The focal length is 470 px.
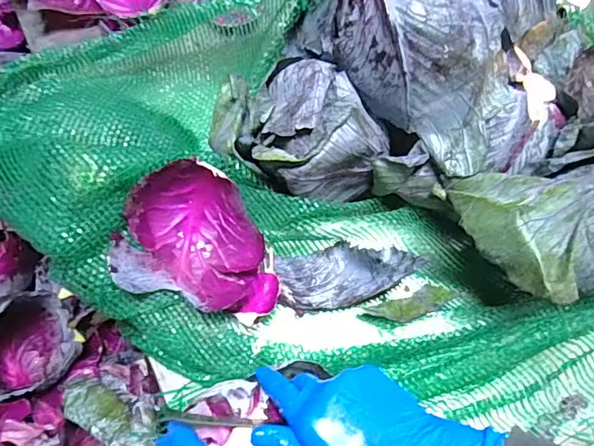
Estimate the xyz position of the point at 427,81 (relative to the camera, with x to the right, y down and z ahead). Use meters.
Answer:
(0.101, -0.110, 0.363)

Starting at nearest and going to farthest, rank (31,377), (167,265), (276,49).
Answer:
(167,265) < (276,49) < (31,377)

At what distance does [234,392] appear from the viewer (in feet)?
1.179

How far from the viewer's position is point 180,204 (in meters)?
0.448

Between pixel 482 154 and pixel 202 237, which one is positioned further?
pixel 202 237

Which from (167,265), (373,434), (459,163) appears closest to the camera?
(373,434)

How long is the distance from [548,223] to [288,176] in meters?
0.213

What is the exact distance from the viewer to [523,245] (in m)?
0.364

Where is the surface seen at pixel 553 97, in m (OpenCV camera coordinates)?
(0.221, -0.108, 0.402)

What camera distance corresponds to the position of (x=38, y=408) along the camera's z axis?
22.87 inches

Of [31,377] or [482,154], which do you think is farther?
[31,377]

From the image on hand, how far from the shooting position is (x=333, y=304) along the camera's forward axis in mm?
451

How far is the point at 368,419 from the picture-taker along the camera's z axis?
0.303m

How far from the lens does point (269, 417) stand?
0.337 meters

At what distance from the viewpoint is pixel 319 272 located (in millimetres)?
458

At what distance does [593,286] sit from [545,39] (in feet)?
0.765

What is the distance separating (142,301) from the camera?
0.415 m

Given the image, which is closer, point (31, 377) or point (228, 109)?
point (228, 109)

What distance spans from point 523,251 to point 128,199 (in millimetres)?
327

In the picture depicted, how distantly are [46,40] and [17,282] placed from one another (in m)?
0.296

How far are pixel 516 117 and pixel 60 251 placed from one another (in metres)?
0.391

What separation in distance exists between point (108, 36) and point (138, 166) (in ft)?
0.619

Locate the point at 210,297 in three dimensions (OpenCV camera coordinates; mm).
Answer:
(-79, 68, 423)
